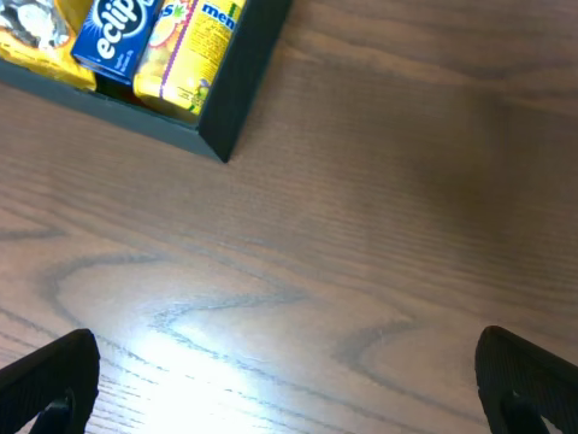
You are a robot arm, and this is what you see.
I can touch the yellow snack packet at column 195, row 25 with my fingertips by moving 2.0 in left, 3.0 in up and 7.2 in forward.
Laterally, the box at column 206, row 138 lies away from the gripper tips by 1.8 in left.
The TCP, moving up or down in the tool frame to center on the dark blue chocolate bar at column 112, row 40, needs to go 2.7 in up.
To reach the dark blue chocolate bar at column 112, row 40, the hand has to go left.
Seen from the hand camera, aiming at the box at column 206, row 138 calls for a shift up.
